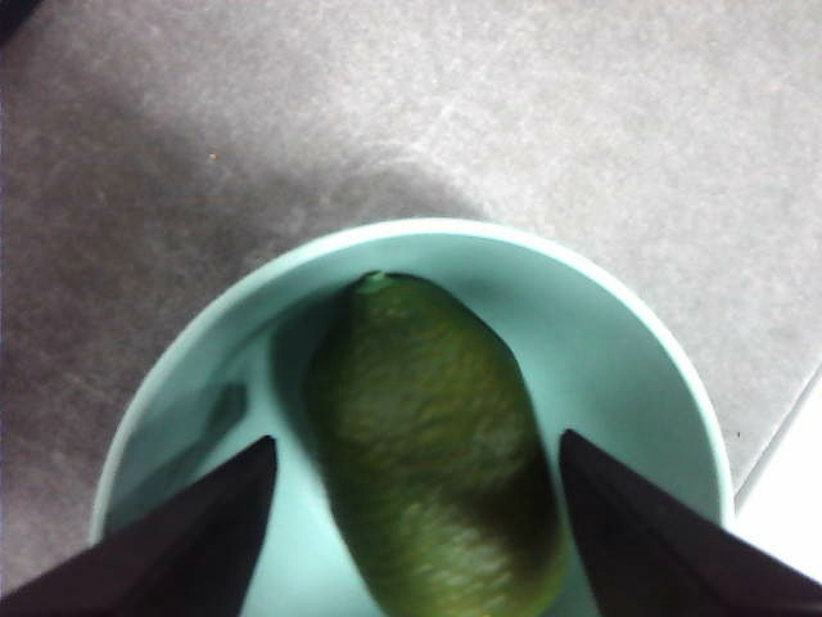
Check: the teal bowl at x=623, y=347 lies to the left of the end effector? no
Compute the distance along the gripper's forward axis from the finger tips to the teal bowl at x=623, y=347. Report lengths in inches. 0.4
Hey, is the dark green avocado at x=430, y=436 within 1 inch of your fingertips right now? yes
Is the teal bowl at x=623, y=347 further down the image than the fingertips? no
